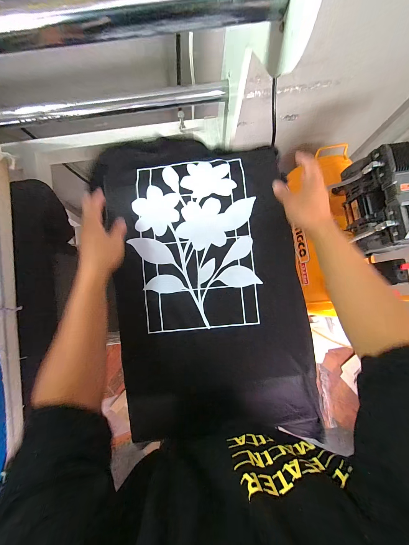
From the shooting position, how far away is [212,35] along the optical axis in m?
0.50

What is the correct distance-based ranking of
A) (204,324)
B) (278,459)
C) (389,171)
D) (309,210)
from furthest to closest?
(389,171), (204,324), (309,210), (278,459)

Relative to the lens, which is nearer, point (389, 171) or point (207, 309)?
point (207, 309)

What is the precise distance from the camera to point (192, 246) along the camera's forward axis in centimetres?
46.5

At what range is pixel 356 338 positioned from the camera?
320 mm

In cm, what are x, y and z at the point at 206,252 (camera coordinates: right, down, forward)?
(0.5, -4.1, 46.4)

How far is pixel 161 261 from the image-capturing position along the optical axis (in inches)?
18.13

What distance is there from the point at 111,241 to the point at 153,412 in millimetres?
371

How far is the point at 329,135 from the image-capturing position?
2.973 ft

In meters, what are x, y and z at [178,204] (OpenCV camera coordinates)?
(-0.057, -0.149, 0.476)

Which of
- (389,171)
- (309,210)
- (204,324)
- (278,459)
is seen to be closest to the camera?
(278,459)

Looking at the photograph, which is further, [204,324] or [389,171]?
[389,171]

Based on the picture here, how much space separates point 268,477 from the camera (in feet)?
0.80

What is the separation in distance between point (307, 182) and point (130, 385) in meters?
0.53

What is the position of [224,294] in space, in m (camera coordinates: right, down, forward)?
(0.042, 0.047, 0.453)

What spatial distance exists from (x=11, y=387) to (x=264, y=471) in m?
0.41

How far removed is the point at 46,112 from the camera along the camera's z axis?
1.465 ft

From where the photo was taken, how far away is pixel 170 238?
1.530 feet

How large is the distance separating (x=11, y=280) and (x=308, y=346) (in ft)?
1.92

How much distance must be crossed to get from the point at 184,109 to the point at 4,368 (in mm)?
723

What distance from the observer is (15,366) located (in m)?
0.35

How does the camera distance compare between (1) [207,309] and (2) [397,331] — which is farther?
(1) [207,309]

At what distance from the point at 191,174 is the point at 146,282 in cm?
26.0
